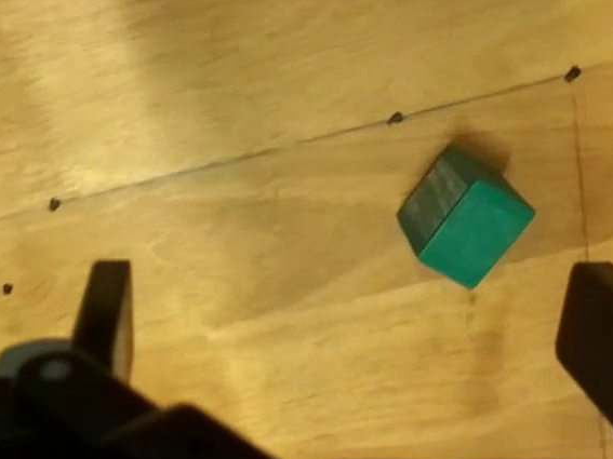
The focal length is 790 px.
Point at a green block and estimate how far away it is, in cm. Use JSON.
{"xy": [466, 215], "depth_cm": 30.3}
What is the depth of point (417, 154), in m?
0.34
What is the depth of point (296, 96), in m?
0.33
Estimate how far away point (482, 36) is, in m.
0.32
